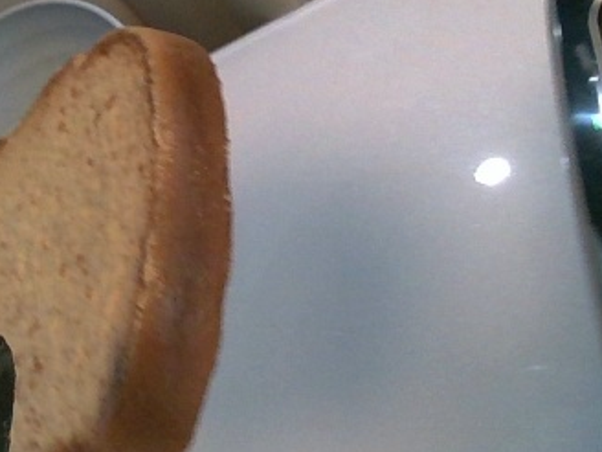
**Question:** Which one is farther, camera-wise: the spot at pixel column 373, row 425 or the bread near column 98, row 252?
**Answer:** the spot at pixel column 373, row 425

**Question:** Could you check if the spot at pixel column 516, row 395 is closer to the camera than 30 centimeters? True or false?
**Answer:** false

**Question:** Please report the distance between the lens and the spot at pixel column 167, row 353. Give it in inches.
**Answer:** 5.4 inches

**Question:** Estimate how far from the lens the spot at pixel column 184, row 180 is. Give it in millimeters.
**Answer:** 147 millimeters

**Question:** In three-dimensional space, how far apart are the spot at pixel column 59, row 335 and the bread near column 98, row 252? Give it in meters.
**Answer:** 0.023 meters

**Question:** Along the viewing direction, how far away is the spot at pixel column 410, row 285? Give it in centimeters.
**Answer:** 47.9 centimeters

